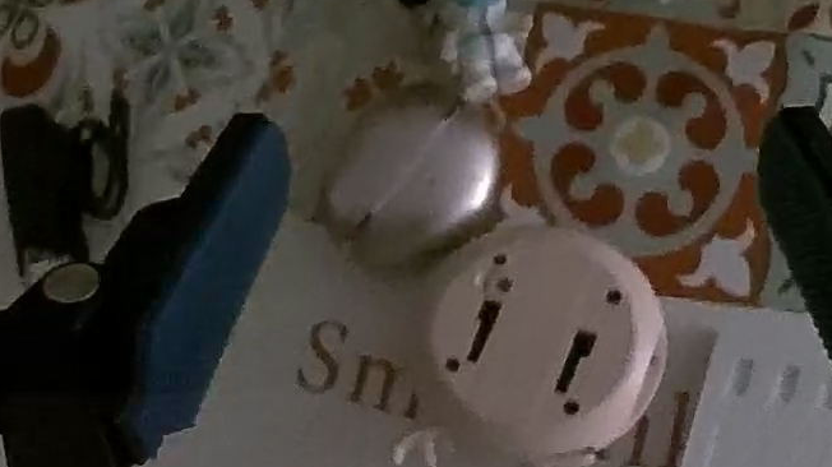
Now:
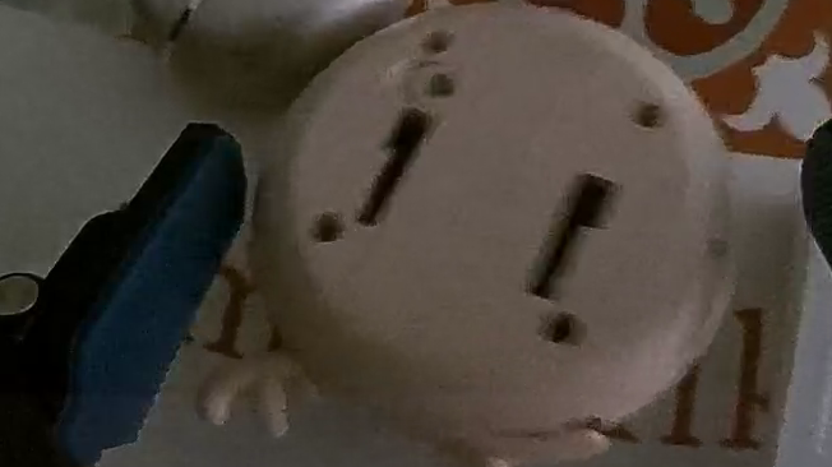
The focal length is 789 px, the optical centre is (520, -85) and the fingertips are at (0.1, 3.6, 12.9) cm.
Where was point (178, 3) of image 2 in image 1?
[353, 217]
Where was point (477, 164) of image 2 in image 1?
[526, 325]
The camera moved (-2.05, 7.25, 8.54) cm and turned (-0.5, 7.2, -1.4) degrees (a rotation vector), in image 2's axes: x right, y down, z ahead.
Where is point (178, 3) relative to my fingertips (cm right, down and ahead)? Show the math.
In image 1: (353, 217)
Lens distortion: too large to triangulate
Estimated depth ≈ 12.6 cm
Right of the camera ≈ -5.9 cm
Down from the camera ≈ 1.5 cm
Offset = (right, down, depth) - fingertips = (-5.9, 1.5, 12.6) - (0.1, 3.6, 12.9) = (-6.0, -2.1, -0.3) cm
Is that point where the fingertips would close? no
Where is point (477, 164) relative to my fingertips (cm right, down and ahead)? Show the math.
In image 1: (526, 325)
Lens distortion: too large to triangulate
Estimated depth ≈ 10.1 cm
Right of the camera = (x - centre x) * depth / focal length = (477 - 520) * 10.1 / 789 = -0.6 cm
Down from the camera = (y - centre y) * depth / focal length = (164 - (-85)) * 10.1 / 789 = 3.2 cm
Offset = (right, down, depth) - fingertips = (-0.6, 3.2, 10.1) - (0.1, 3.6, 12.9) = (-0.7, -0.4, -2.8) cm
Is that point where the fingertips would close? maybe
